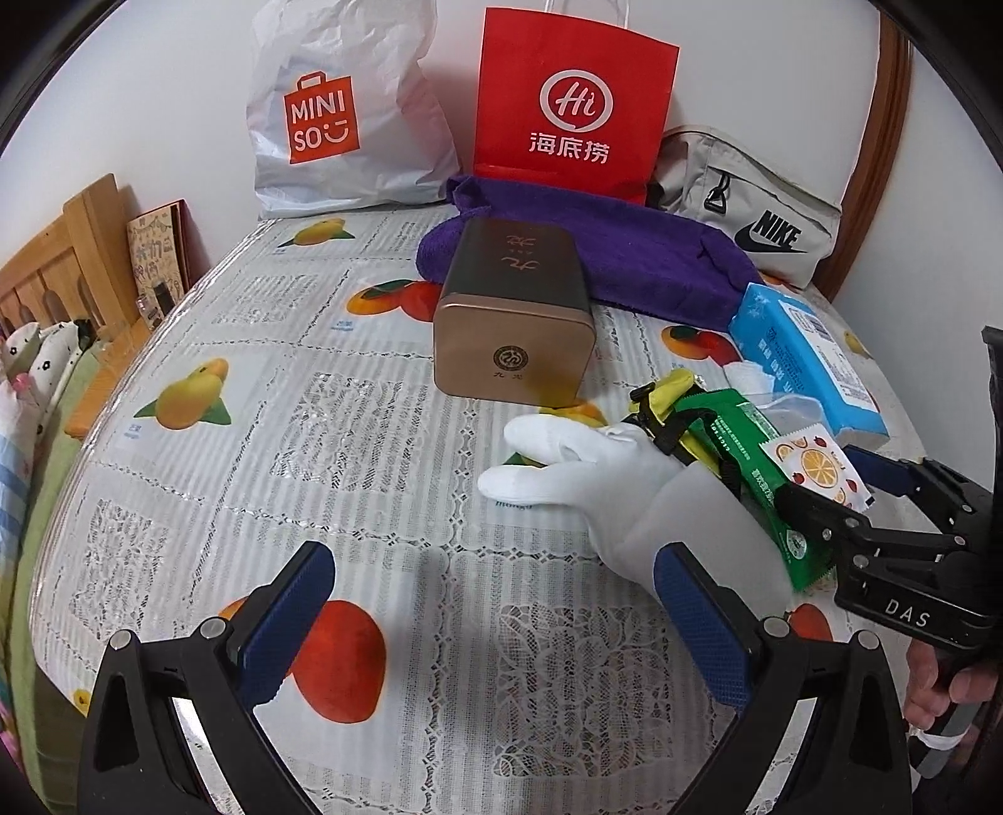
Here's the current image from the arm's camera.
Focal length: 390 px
- Getting the white glove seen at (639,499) to the white plastic bag seen at (346,123) means moving it which way on screen, right or left?
= left
- If the robot picked up the purple towel seen at (670,267), which horizontal direction would it need to carry it to reach the white plastic bag seen at (346,123)?
= left
- What depth direction, closer to the camera or farther from it, takes the white plastic bag seen at (346,123) to the brown rectangular box seen at (513,329)?
= closer
- If the robot picked up the white glove and carried it over to the purple towel seen at (670,267), would it move up or down in the image?
= up
- Moving the white plastic bag seen at (346,123) toward the purple towel seen at (670,267): up or down, as seen in the picture?
= down
- The purple towel seen at (670,267) is where the brown rectangular box seen at (513,329) has to end up. Which way does it move, left or right?
= right
- Is the brown rectangular box seen at (513,329) thinner than 200 mm in width?
= Yep
